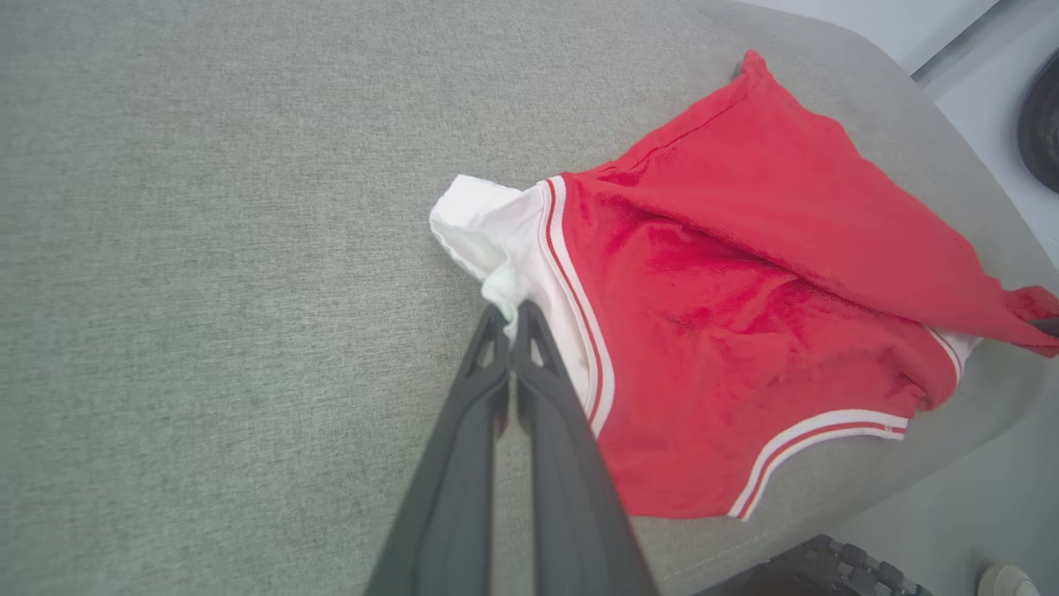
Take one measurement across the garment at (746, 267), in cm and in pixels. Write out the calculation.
Real span ≈ 22.4 cm
Endpoints: (669, 123), (837, 436)
Apparent span = √((837 − 669)² + (436 − 123)²) = 355 px
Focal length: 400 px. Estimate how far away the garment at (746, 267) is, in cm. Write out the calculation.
Distance = focal length × real span / apparent span = 400 × 22.4 / 355 = 25.2 cm
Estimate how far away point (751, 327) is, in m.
0.230
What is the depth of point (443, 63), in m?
0.261
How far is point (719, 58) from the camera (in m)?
0.359
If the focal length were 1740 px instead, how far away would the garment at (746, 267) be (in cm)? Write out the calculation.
Distance = focal length × real span / apparent span = 1740 × 22.4 / 355 = 109.8 cm
